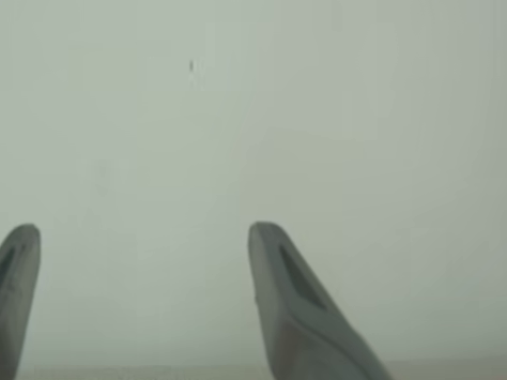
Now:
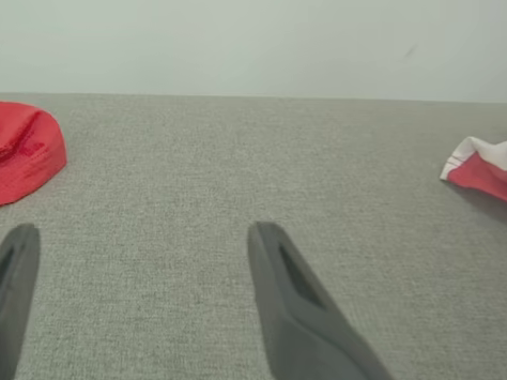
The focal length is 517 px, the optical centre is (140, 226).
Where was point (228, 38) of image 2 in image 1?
[154, 281]
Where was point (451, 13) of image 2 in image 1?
[376, 255]
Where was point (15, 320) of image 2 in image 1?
on the gripper
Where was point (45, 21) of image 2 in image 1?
out of view
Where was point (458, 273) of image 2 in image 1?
out of view
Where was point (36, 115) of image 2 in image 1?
out of view
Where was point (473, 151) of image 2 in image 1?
out of view
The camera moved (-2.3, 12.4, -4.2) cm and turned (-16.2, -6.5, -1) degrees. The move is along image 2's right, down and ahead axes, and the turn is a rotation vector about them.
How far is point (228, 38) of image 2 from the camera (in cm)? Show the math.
Same point in image 1: (154, 281)
Lens distortion: small
Without the rotation = (154, 281) rotated by (16.2, 6.5, 1) degrees = (214, 134)
Disparity in y = 134 - 38 = 96 px
Pixels from centre = 134 - 226 = -92 px
Depth = (focal length * move down - pixels from centre * move ahead) / disparity = (517 * 12.4 - (-92) * (-4.2)) / 96 = (6410.8 - 386.4) / 96 = 6024.4 / 96 = 62.8 cm
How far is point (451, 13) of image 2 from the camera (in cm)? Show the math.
Same point in image 1: (376, 255)
Lens distortion: too large to triangulate
Depth by eye: about 58.7 cm
